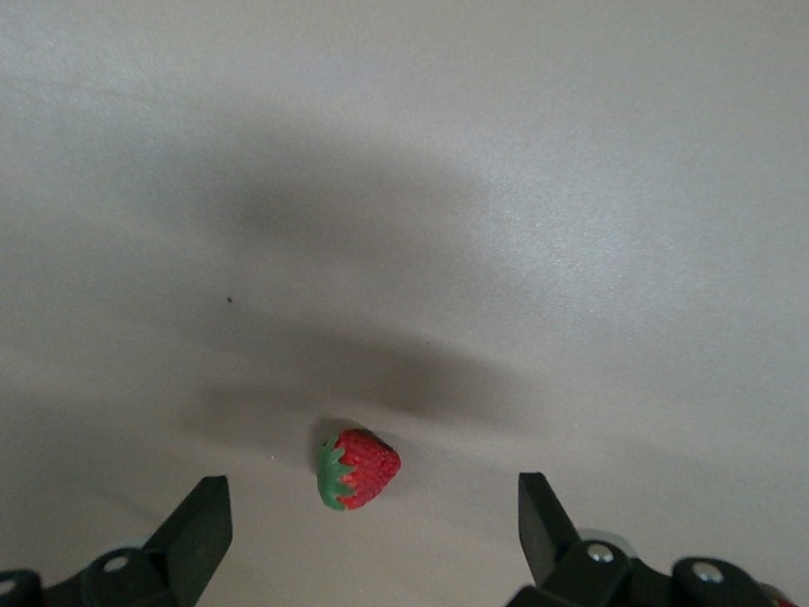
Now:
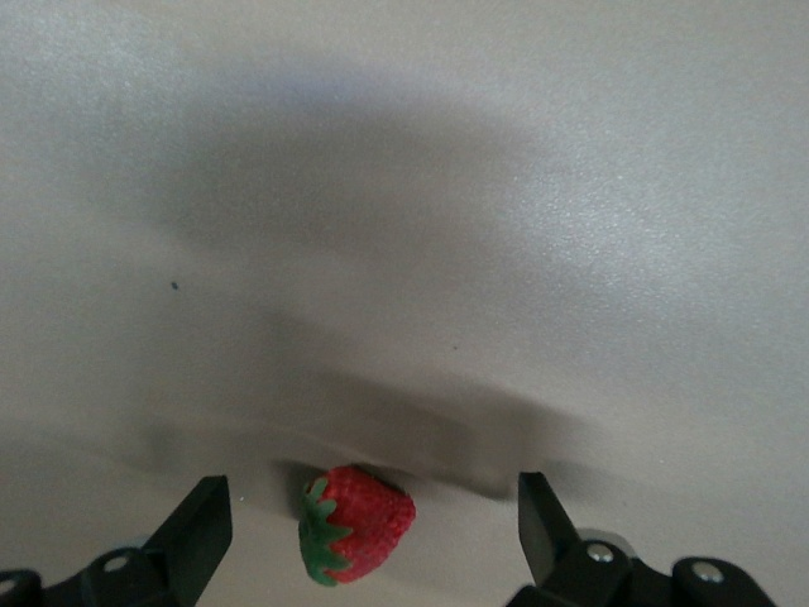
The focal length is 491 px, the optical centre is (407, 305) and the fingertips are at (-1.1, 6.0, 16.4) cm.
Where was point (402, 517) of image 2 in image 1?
[391, 464]
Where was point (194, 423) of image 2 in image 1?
[238, 399]
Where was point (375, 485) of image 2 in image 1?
[372, 441]
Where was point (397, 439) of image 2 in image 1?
[387, 410]
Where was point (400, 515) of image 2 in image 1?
[390, 461]
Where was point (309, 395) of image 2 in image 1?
[323, 378]
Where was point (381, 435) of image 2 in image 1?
[376, 407]
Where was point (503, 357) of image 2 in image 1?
[462, 349]
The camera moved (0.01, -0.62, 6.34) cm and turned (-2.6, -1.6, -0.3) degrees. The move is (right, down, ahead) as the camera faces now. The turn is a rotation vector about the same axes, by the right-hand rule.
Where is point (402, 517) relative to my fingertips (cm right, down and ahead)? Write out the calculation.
Match in image 1: (391, 464)
Lens distortion: small
Without the rotation = (391, 464) rotated by (2.6, 1.6, 0.3) degrees = (404, 440)
Parallax in y = 440 − 517 = -77 px
Pixels from centre = 440 − 305 = 135 px
Depth = (focal length × move down − pixels from centre × move ahead) / parallax = (491 × (-0.62) − 135 × 6.34) / (-77) = (-304.42 − 855.9) / (-77) = -1160.32 / (-77) = 15.1 cm
Right of the camera = (x − centre x) × depth / focal length = (402 − 407) × 15.1 / 491 = -0.2 cm
Down from the camera = (y − centre y) × depth / focal length = (517 − 305) × 15.1 / 491 = 6.5 cm
Offset = (right, down, depth) − fingertips = (-0.2, 6.5, 15.1) − (-1.1, 6.0, 16.4) = (0.9, 0.5, -1.3) cm
Would closing now pinch that exact spot? yes
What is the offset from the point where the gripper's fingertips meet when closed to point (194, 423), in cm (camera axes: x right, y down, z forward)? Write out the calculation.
Match in image 1: (238, 399)
Lens distortion: small
Without the rotation = (238, 399) rotated by (2.6, 1.6, 0.3) degrees = (254, 375)
Parallax in x = 254 − 194 = 60 px
Pixels from centre = 254 − 407 = -153 px
Depth = (focal length × move right − pixels from centre × move ahead) / parallax = (491 × 0.01 − (-153) × 6.34) / 60 = (4.91 − (-970.02)) / 60 = 974.93 / 60 = 16.2 cm
Right of the camera = (x − centre x) × depth / focal length = (194 − 407) × 16.2 / 491 = -7.0 cm
Down from the camera = (y − centre y) × depth / focal length = (423 − 305) × 16.2 / 491 = 3.9 cm
Offset = (right, down, depth) − fingertips = (-7.0, 3.9, 16.2) − (-1.1, 6.0, 16.4) = (-5.9, -2.1, -0.2) cm
Would closing now pinch that exact spot? no
